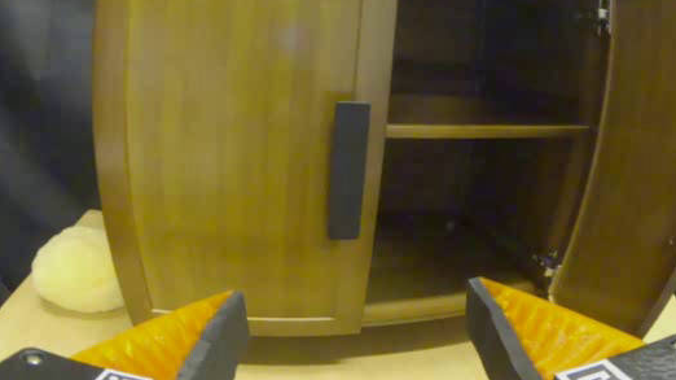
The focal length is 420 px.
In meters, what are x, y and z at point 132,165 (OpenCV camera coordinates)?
(-0.196, -0.017, 0.365)

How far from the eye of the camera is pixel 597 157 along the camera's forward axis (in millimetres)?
446

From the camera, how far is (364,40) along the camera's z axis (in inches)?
13.72

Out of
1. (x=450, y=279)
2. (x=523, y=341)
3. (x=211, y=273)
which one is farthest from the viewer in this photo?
(x=450, y=279)

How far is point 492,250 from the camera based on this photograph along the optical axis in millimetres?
729

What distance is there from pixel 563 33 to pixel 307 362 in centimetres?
66.2

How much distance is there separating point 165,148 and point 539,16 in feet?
1.842

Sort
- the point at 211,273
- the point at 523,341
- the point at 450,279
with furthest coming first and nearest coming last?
the point at 450,279
the point at 211,273
the point at 523,341

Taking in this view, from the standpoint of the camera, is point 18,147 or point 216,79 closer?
point 216,79

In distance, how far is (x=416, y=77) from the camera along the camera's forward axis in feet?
2.463

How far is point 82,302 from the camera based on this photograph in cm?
53.4

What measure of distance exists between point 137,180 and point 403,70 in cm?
54.8

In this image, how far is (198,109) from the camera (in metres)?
0.350

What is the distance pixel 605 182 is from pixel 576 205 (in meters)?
0.071

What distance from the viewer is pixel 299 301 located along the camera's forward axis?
47.5 centimetres

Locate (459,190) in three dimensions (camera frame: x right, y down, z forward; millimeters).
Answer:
(263, 8, 884)

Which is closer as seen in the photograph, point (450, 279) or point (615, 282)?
point (615, 282)

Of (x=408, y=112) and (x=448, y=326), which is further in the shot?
(x=448, y=326)

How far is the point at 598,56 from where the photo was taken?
414 mm

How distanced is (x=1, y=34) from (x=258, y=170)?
70.5 cm

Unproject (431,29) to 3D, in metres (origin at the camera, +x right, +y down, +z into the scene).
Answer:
(0.181, -0.340, 0.714)

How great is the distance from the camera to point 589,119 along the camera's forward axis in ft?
1.476

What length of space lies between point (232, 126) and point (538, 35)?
0.485 meters
